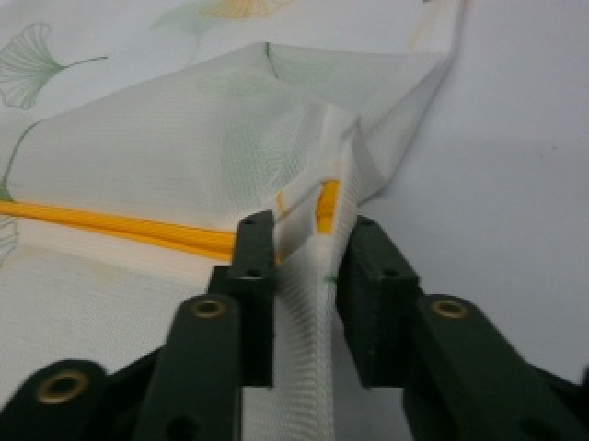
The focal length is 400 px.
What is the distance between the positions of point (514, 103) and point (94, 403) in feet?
0.54

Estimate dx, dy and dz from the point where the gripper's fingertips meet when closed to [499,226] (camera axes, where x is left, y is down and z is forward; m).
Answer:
(-0.062, -0.004, 0.016)

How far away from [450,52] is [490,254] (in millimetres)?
94

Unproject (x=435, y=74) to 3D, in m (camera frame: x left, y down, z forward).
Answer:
(-0.057, -0.060, 0.166)

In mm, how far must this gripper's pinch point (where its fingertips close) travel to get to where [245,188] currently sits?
40

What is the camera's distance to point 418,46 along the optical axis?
6.97 inches

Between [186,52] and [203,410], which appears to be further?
[186,52]

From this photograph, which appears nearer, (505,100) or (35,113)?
(505,100)

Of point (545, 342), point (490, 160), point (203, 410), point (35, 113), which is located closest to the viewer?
point (203, 410)

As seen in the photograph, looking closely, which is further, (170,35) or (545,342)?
(170,35)

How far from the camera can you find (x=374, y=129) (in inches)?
5.85

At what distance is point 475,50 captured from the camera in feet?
0.56

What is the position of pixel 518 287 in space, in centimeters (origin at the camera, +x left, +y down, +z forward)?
(-6.4, 1.9, 11.8)

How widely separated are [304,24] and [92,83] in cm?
11.5

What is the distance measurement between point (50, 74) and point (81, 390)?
220 mm

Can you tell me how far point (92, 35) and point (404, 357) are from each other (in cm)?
24.5

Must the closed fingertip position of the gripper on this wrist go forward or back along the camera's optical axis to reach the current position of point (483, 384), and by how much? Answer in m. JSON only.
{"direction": "back", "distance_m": 0.059}

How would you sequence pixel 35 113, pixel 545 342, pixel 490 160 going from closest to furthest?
pixel 545 342
pixel 490 160
pixel 35 113

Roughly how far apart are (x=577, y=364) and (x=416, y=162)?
2.92 inches

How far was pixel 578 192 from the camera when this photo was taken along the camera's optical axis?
13.2cm

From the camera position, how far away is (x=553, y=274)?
0.12 metres

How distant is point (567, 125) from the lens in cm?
14.6

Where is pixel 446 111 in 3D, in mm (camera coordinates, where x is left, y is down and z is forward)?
(-58, -42, 156)

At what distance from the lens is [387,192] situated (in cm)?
13.0

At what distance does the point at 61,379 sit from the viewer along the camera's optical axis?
0.180 ft

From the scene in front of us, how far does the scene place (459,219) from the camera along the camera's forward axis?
0.432 feet

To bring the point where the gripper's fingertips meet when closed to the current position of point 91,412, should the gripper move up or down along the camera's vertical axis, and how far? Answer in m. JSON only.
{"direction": "down", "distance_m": 0.019}
